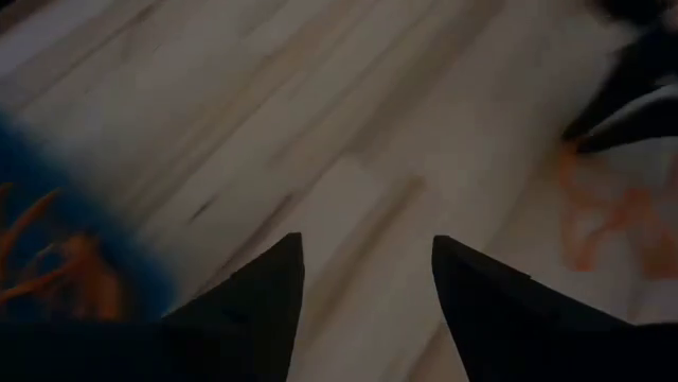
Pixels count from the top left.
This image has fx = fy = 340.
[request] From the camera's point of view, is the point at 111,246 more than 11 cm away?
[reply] yes
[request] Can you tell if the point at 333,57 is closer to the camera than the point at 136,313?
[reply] no
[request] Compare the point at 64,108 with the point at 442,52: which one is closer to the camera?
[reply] Pretty sure it's the point at 64,108.
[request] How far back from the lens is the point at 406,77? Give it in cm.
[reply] Close to 28.6 cm.
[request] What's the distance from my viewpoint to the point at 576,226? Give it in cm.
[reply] Looks like 28.5 cm.
